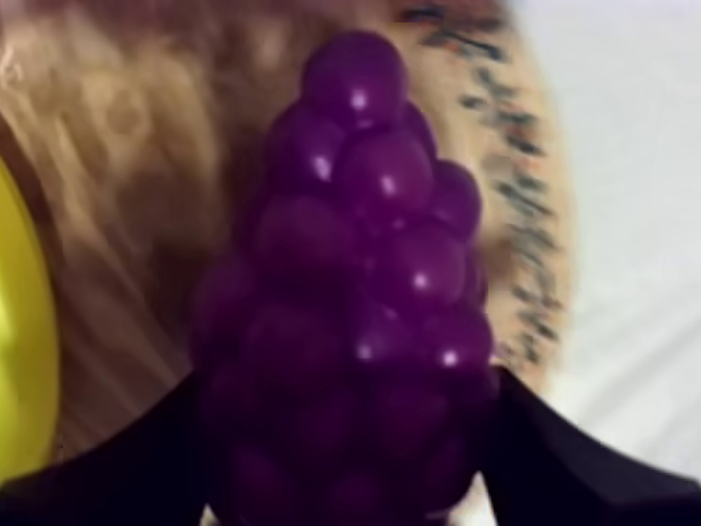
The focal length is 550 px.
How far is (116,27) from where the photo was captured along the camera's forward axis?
143 millimetres

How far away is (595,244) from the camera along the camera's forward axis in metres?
0.20

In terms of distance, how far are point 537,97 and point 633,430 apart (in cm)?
17.0

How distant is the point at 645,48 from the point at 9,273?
0.24 m

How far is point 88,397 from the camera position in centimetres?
16.5

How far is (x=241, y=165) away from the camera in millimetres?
162

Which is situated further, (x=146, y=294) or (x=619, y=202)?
(x=619, y=202)

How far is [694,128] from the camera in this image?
8.06 inches

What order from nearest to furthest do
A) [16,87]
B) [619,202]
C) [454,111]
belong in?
[16,87], [454,111], [619,202]

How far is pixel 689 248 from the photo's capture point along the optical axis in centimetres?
21.9

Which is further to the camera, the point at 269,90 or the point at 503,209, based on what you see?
the point at 503,209

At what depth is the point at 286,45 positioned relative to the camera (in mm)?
157

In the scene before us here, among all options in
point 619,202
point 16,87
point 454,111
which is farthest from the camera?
point 619,202

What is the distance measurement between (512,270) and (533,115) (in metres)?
0.06

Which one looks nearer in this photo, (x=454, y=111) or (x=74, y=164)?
(x=74, y=164)

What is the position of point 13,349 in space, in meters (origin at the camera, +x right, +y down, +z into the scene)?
(-0.095, 0.024, 0.131)

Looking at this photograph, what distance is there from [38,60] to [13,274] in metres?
0.07

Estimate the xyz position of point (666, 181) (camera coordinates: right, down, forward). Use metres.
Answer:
(0.137, -0.036, 0.207)

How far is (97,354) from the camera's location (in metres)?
0.16

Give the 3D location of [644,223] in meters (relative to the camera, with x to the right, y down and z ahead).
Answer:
(0.125, -0.017, 0.208)

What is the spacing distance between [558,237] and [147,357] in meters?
0.15

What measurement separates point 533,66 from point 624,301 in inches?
4.28

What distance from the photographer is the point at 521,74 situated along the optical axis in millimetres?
178
